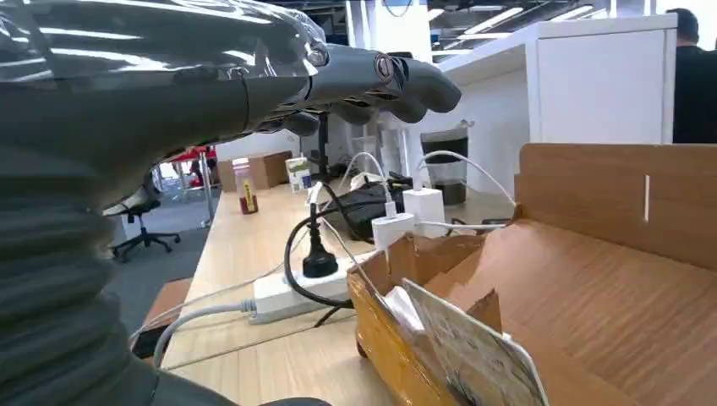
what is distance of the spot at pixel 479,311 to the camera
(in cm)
17.4 cm
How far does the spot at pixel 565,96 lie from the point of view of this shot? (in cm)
38.0 cm
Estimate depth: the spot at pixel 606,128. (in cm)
40.4 cm
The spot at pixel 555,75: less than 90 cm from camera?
yes
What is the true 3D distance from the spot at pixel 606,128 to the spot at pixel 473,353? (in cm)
40.6 cm
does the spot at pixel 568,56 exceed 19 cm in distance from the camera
yes
